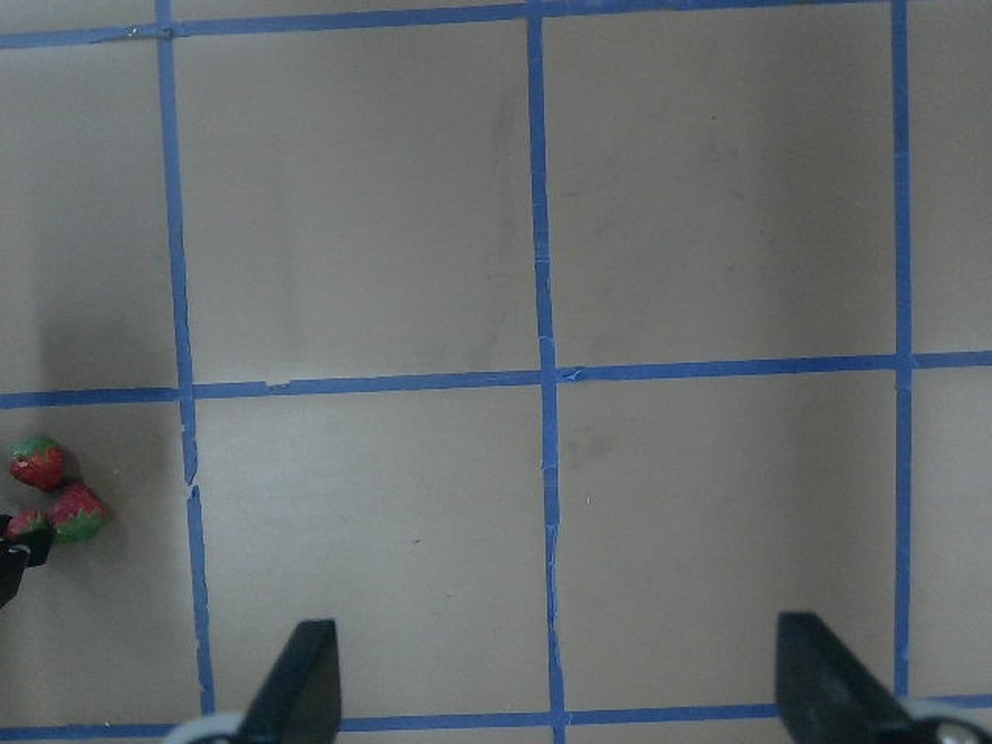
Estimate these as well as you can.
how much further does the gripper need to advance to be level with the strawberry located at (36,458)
297 mm
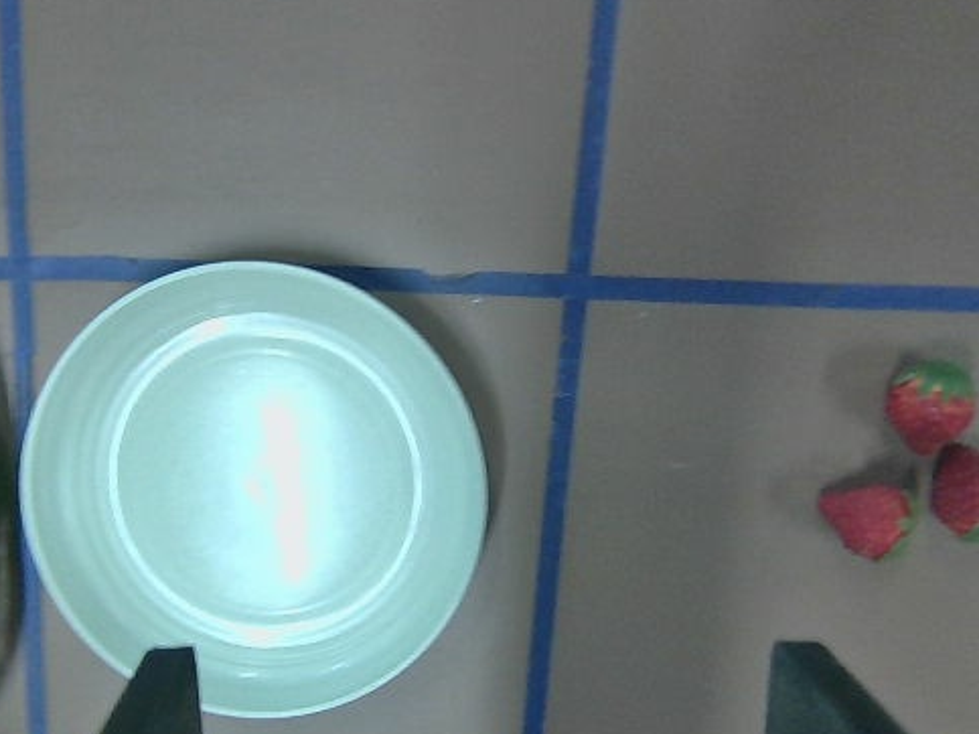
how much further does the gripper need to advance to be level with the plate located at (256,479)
253 mm
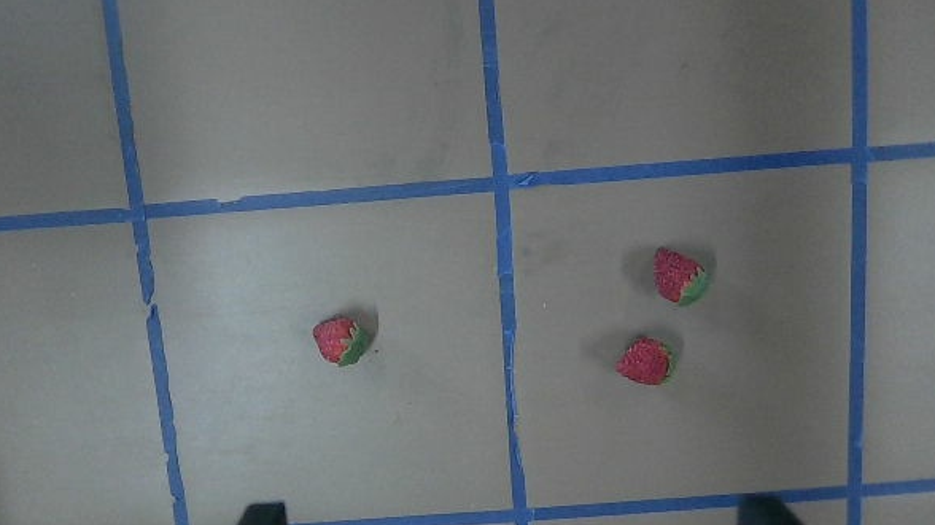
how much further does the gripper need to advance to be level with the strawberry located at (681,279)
312 mm
